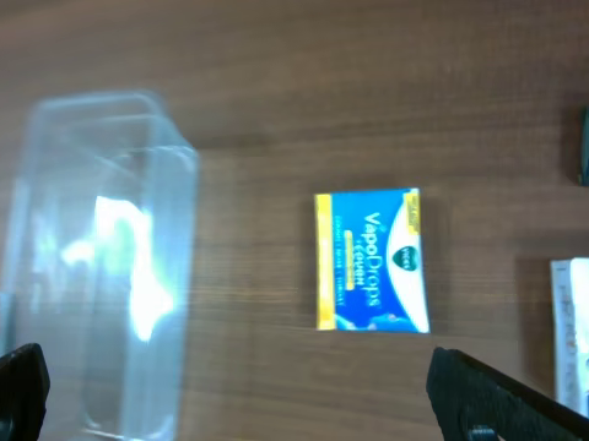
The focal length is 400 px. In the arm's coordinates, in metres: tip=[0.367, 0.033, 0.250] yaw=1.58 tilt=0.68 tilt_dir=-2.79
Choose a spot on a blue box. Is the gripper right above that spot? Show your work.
Blue box: pixel (369, 263)
Where the gripper would land: (326, 321)
Error right in the picture ≈ 0.035 m
Error up in the picture ≈ 0.045 m
Picture right, in the arm's axes = (cos(yaw), sin(yaw)) = (cos(1.58), sin(1.58)) = (-0.009, 1.000)
Picture up, in the arm's axes = (-sin(yaw), cos(yaw)) = (-1.000, -0.009)
Move = error right × picture right + error up × picture up = 0.035 × (-0.009, 1.000) + 0.045 × (-1.000, -0.009) = (-0.045, 0.035) m
Target = tip + move = (0.367, 0.033) + (-0.045, 0.035) = (0.322, 0.068) m
Distance to move = √((-0.045)² + 0.035²) = 0.057 m
Lined up (within 0.02 m)? 0.057 ≥ 0.02, so no
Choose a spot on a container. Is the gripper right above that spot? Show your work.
Container: pixel (97, 265)
Where the gripper would land: (326, 321)
Error right in the picture ≈ -0.239 m
Error up in the picture ≈ 0.052 m
Picture right, in the arm's axes = (cos(yaw), sin(yaw)) = (cos(1.58), sin(1.58)) = (-0.009, 1.000)
Picture up, in the arm's axes = (-sin(yaw), cos(yaw)) = (-1.000, -0.009)
Move = error right × picture right + error up × picture up = -0.239 × (-0.009, 1.000) + 0.052 × (-1.000, -0.009) = (-0.050, -0.239) m
Target = tip + move = (0.367, 0.033) + (-0.050, -0.239) = (0.317, -0.206) m
Distance to move = √((-0.050)² + (-0.239)²) = 0.244 m
Lined up (within 0.02 m)? 0.244 ≥ 0.02, so no
